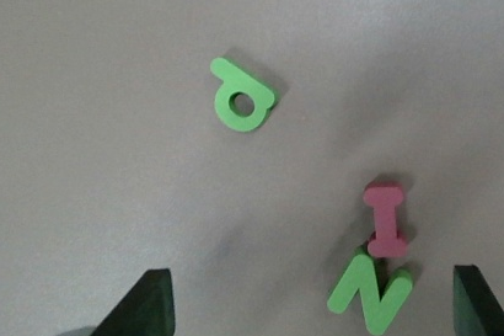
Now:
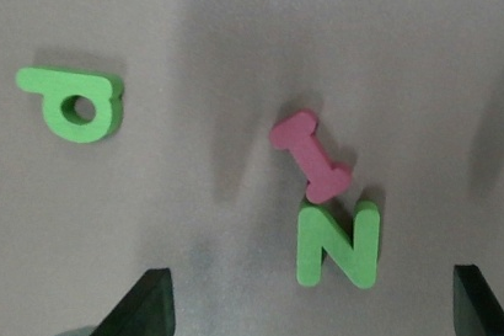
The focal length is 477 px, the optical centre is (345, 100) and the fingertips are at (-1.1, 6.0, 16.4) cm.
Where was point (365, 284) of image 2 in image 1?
[375, 332]
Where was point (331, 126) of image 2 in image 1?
[409, 204]
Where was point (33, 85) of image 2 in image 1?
[220, 72]
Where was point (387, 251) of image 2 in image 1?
[404, 317]
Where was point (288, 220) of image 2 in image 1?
[341, 254]
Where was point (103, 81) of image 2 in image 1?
[269, 93]
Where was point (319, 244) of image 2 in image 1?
[357, 286]
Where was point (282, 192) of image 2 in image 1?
[348, 232]
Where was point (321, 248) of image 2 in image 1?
[357, 289]
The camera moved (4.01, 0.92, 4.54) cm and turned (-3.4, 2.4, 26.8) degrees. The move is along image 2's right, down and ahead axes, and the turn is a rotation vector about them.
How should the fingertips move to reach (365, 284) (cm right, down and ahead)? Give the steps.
In image 1: (375, 332)
Lens distortion: small
Corrected for the turn = (375, 332) rotated by (3.4, -2.4, -26.8) degrees = (447, 265)
Shift in x = 447 - 365 = 82 px
Pixels from centre = 447 - 345 = 102 px
Depth = (focal length × move right - pixels from centre × move ahead) / shift = (477 × 4.01 - 102 × 4.54) / 82 = (1912.77 - 463.08) / 82 = 1449.69 / 82 = 17.7 cm
Right of the camera = (x - centre x) × depth / focal length = (365 - 345) × 17.7 / 477 = 0.7 cm
Down from the camera = (y - centre y) × depth / focal length = (284 - 100) × 17.7 / 477 = 6.8 cm
From the fingertips = (right, down, depth) - fingertips = (0.7, 6.8, 17.7) - (-1.1, 6.0, 16.4) = (1.8, 0.8, 1.3) cm
Between the fingers? maybe
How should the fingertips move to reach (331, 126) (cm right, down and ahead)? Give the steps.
In image 1: (409, 204)
Lens distortion: small
Corrected for the turn = (409, 204) rotated by (3.4, -2.4, -26.8) degrees = (422, 140)
Shift in x = 422 - 331 = 91 px
Pixels from centre = 422 - 345 = 77 px
Depth = (focal length × move right - pixels from centre × move ahead) / shift = (477 × 4.01 - 77 × 4.54) / 91 = (1912.77 - 349.58) / 91 = 1563.19 / 91 = 17.2 cm
Right of the camera = (x - centre x) × depth / focal length = (331 - 345) × 17.2 / 477 = -0.5 cm
Down from the camera = (y - centre y) × depth / focal length = (126 - 100) × 17.2 / 477 = 0.9 cm
From the fingertips = (right, down, depth) - fingertips = (-0.5, 0.9, 17.2) - (-1.1, 6.0, 16.4) = (0.6, -5.1, 0.8) cm
Between the fingers? no
